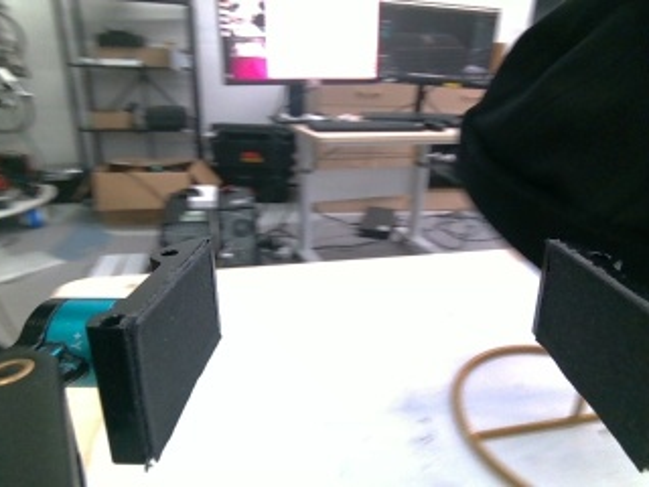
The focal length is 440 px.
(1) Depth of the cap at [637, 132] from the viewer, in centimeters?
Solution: approx. 16.7 centimeters
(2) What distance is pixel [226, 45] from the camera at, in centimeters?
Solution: approx. 154.8 centimeters
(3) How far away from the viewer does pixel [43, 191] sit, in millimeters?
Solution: approx. 2432 millimeters
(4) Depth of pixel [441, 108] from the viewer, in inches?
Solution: approx. 103.4 inches
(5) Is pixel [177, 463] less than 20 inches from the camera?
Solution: yep
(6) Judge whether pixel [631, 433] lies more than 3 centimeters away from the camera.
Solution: yep
